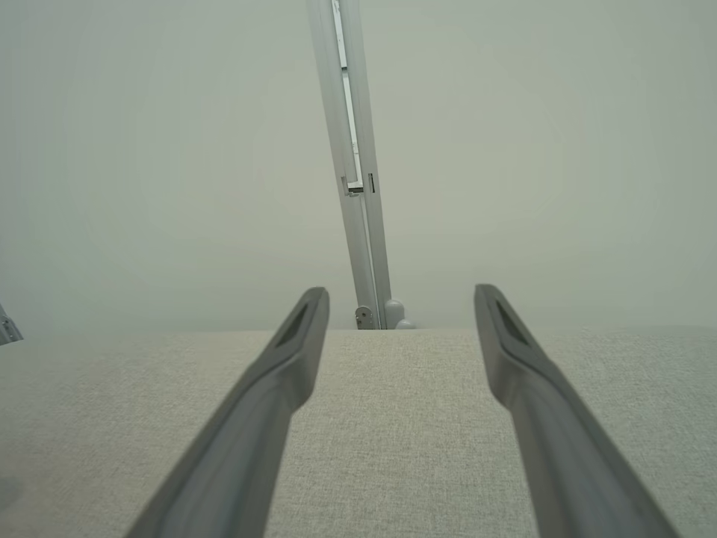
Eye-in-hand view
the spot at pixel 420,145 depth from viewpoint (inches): 24.4
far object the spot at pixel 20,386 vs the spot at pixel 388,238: spot at pixel 388,238
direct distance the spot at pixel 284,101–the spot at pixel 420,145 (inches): 9.5
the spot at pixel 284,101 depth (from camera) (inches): 24.8
